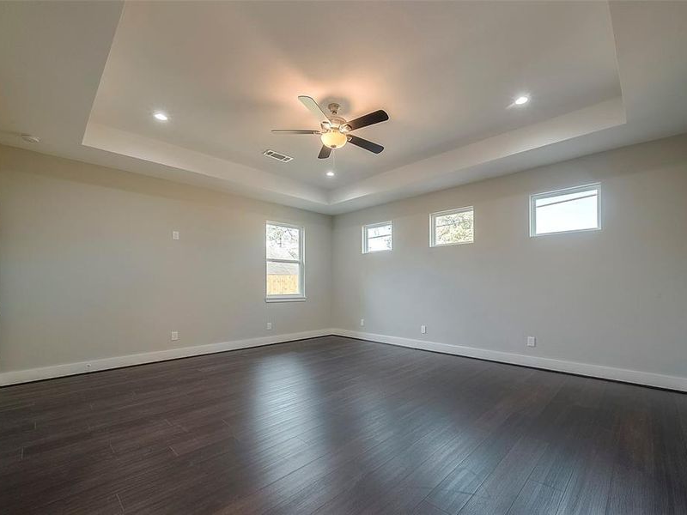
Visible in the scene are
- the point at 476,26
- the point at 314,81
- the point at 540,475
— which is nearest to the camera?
the point at 540,475

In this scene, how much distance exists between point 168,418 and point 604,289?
473cm

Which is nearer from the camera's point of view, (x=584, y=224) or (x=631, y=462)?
(x=631, y=462)

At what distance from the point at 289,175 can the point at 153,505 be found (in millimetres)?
4722

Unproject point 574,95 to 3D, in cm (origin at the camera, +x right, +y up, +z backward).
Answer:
(227, 158, -303)

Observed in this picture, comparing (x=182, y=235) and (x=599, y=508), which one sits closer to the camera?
(x=599, y=508)

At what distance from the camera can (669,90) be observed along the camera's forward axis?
2.51 meters

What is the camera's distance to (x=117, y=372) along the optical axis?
4.21 meters

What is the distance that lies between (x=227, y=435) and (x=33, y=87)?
3077 millimetres

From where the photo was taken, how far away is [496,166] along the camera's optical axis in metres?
4.21

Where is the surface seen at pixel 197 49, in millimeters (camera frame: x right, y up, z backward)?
(-1117, 1603, -2547)

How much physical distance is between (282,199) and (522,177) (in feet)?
13.0

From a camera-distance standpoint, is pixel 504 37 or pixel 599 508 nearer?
pixel 599 508

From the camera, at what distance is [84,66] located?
2.40 m

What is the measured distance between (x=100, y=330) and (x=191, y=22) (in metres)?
3.93

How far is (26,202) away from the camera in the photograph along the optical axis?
13.1 feet

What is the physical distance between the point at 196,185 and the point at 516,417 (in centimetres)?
523

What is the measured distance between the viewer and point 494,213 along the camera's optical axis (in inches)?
184

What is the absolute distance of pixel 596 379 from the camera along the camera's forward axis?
3.60 meters

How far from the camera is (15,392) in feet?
11.4

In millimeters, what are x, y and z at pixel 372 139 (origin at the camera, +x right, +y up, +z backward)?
(384, 1517, -4130)

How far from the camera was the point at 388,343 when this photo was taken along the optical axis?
5.95 m

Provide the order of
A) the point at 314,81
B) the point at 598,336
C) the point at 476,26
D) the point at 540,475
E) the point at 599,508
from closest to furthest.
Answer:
the point at 599,508 < the point at 540,475 < the point at 476,26 < the point at 314,81 < the point at 598,336
